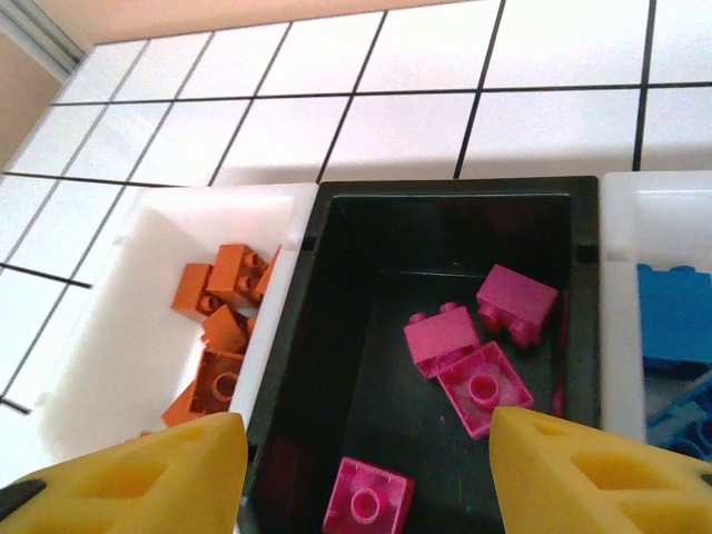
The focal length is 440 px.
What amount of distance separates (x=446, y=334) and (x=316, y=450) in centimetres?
8.1

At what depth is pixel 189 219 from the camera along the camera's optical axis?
26.1 centimetres

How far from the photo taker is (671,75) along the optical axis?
0.263m

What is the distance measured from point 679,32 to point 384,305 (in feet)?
0.830

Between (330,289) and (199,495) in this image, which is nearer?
(199,495)

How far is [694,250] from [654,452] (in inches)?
5.75

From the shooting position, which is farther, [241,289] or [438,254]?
[241,289]

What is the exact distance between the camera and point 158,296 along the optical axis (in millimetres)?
266

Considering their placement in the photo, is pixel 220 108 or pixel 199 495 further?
pixel 220 108

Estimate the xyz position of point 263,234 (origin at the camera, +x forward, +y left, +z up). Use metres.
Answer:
(0.248, 0.052, 0.021)

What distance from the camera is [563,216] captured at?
0.568ft

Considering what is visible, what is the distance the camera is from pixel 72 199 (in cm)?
41.9

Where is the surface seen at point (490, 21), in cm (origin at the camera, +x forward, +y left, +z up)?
(33.4, -10.3, 19.2)

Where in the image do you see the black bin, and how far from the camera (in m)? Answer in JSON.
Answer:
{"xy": [335, 335], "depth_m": 0.216}

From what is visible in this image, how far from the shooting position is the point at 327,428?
212mm

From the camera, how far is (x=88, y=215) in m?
0.399

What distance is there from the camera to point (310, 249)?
0.197m

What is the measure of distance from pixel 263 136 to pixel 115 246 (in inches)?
6.48
